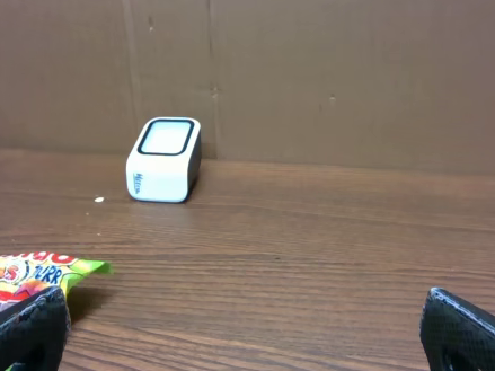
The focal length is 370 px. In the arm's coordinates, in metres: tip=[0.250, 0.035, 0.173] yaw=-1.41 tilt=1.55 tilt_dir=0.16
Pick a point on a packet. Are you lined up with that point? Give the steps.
Packet: at (1, 280)
Spot straight below the gripper: below the picture
Error right in the picture ≈ -0.209 m
Error up in the picture ≈ 0.168 m
Picture right, in the arm's axes = (cos(yaw), sin(yaw)) = (cos(-1.41), sin(-1.41)) = (0.160, -0.987)
Picture up, in the arm's axes = (-sin(yaw), cos(yaw)) = (0.987, 0.160)
Move = error right × picture right + error up × picture up = -0.209 × (0.160, -0.987) + 0.168 × (0.987, 0.160) = (0.132, 0.233) m
New position = tip + move = (0.250, 0.035) + (0.132, 0.233) = (0.382, 0.268) m
Length of the move = √(0.132² + 0.233²) = 0.268 m
Lined up (within 0.02 m)? 0.268 ≥ 0.02, so no
